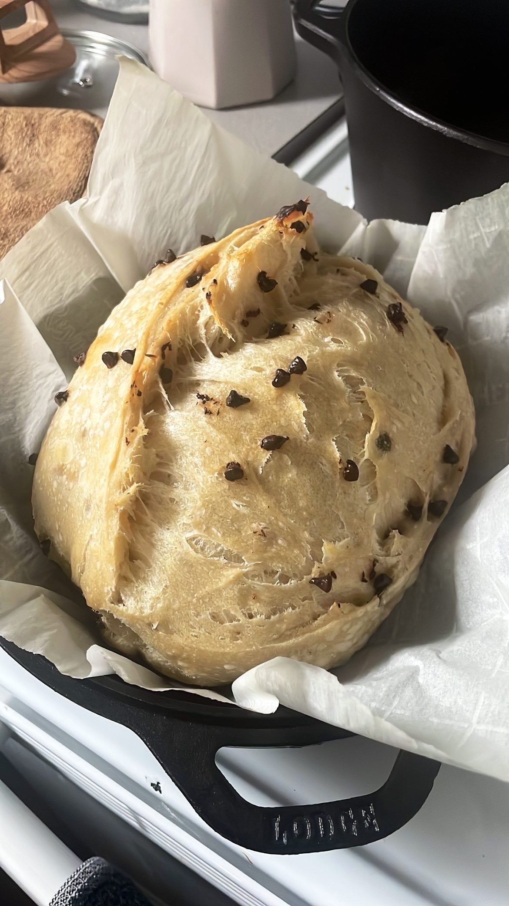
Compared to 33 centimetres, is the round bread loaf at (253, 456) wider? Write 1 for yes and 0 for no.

0

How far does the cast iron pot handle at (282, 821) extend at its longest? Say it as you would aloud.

twelve centimetres

